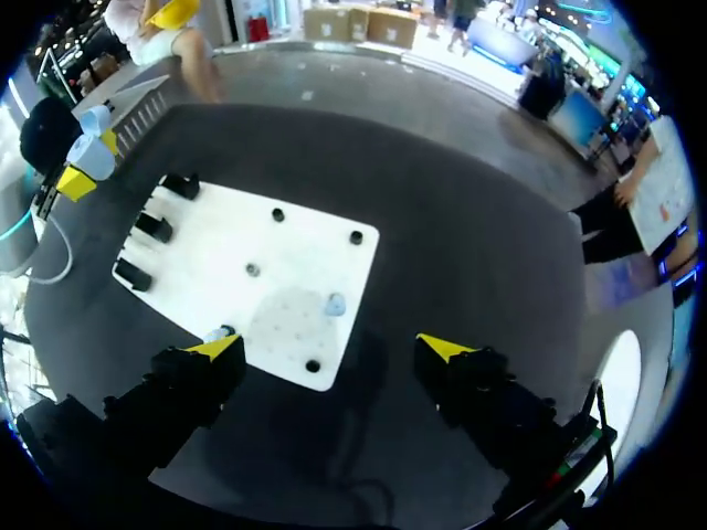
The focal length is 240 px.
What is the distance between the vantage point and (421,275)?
218mm

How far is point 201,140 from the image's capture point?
0.913ft

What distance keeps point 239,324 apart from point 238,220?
0.346 feet

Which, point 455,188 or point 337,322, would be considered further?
point 455,188

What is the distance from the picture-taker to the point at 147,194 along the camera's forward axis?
0.242 meters

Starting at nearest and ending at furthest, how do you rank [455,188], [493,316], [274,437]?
1. [274,437]
2. [493,316]
3. [455,188]

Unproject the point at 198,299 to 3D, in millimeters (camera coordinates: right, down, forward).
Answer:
(-137, 41, 195)

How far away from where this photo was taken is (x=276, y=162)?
261 millimetres

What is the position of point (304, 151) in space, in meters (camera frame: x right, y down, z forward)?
(-0.044, -0.132, 0.269)

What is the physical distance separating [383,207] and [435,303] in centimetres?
11.3

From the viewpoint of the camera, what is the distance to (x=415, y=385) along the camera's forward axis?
18.1 cm

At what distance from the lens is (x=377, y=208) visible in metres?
0.243

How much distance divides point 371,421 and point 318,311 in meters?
0.112

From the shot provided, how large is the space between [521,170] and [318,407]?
0.517 metres

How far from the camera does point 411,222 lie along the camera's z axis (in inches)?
9.38

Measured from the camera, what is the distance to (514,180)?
0.902 feet

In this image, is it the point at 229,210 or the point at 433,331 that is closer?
the point at 433,331
